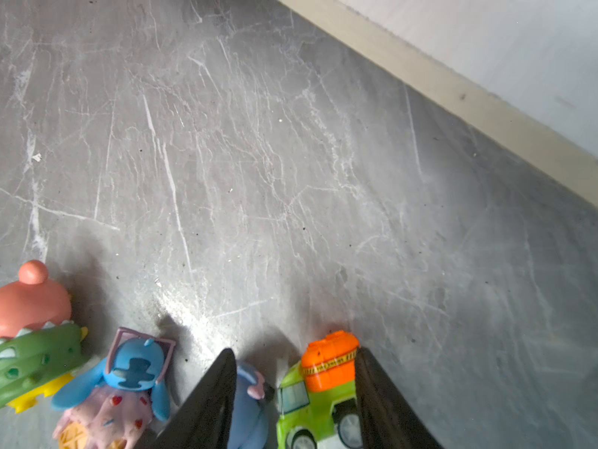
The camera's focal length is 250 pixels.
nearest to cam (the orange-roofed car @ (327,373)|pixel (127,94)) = The orange-roofed car @ (327,373).
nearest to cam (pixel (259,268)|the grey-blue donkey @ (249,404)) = The grey-blue donkey @ (249,404).
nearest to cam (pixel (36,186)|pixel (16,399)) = Pixel (16,399).
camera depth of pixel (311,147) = 15 cm.
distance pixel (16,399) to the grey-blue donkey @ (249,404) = 12 cm.
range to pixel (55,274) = 17 cm.
